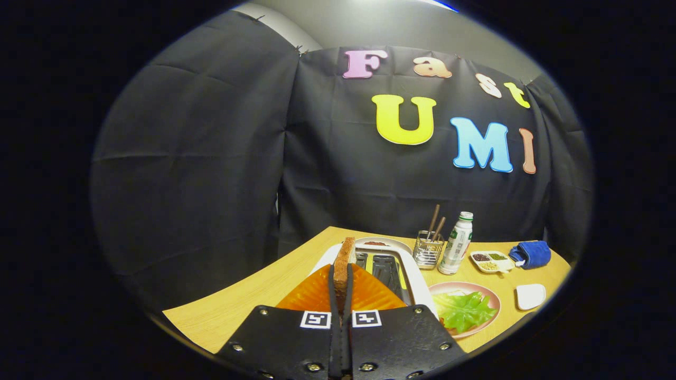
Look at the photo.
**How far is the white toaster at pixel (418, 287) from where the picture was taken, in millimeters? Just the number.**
138

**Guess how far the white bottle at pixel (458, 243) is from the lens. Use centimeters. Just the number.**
36.2

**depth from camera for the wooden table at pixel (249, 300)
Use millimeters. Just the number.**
247

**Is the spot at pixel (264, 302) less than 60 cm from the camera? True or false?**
true

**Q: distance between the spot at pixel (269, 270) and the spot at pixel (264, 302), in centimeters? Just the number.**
13.0

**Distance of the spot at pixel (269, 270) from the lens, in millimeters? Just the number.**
376

